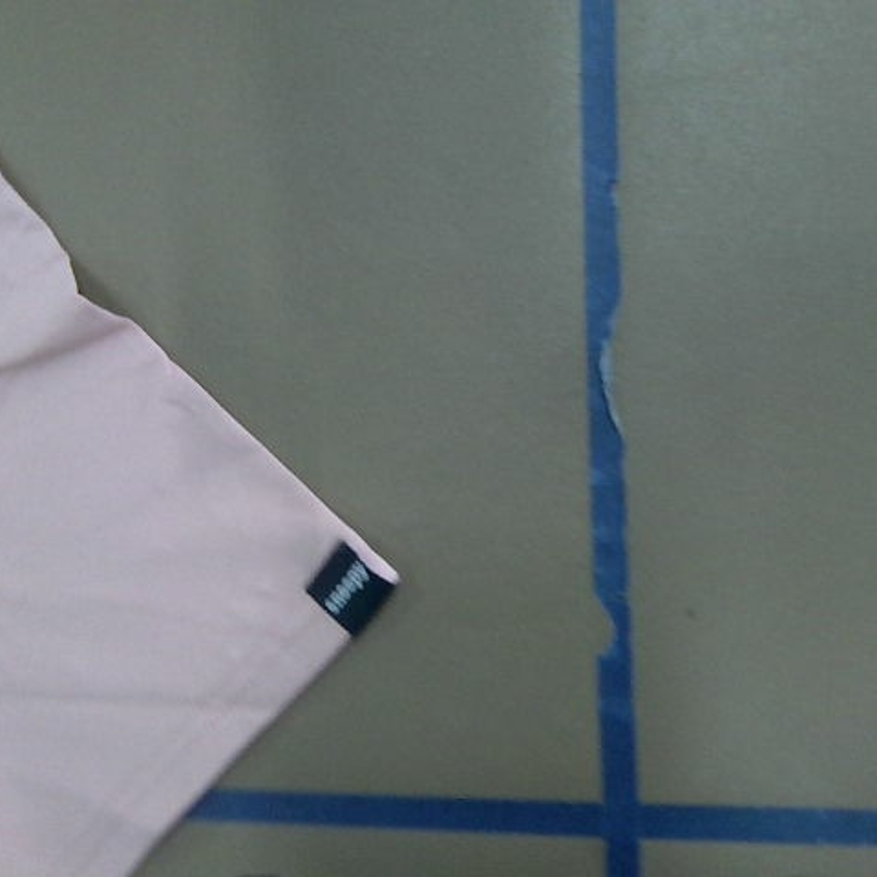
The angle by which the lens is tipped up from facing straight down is 10 deg.
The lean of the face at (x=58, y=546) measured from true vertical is 89 deg.
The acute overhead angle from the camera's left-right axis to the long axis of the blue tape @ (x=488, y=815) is 2 deg.
